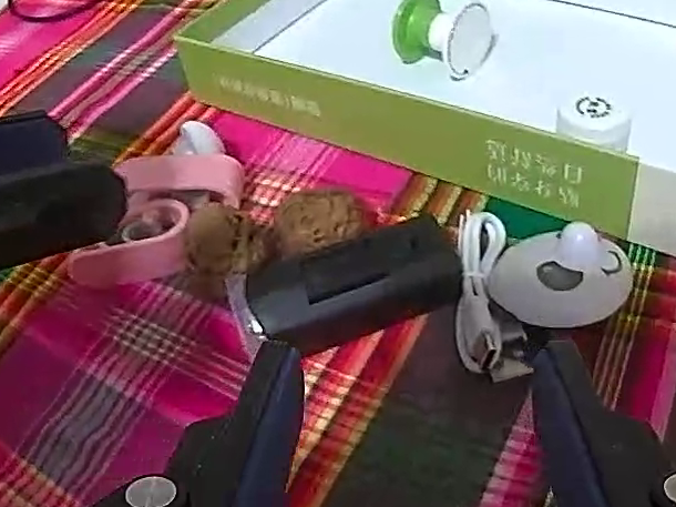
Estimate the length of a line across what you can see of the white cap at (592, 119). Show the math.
True span ≈ 2.6 cm
Edge pixels: (559, 110), (630, 130)
Apparent span = √((630 - 559)² + (130 - 110)²) = 74 px
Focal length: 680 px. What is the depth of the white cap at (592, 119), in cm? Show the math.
Distance = focal length · true span / apparent span = 680 · 2.6 / 74 = 23.9 cm
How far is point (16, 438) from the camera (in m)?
0.177
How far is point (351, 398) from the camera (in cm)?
18.2
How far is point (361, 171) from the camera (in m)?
0.254
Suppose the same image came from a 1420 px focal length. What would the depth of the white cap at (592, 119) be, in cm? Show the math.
Distance = focal length · true span / apparent span = 1420 · 2.6 / 74 = 49.9 cm
